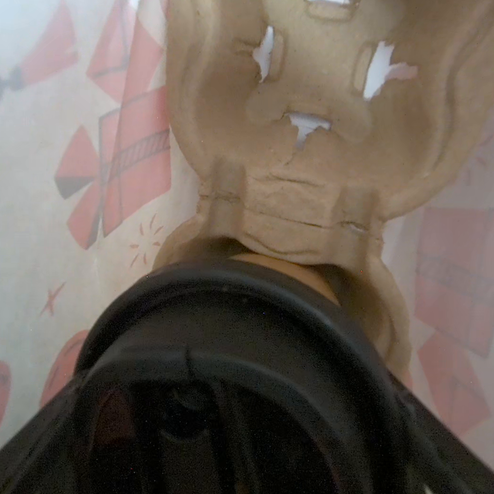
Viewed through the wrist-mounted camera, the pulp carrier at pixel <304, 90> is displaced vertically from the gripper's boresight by 69mm up.
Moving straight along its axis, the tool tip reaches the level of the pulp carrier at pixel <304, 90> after 65mm.
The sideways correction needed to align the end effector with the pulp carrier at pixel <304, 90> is 27mm right.
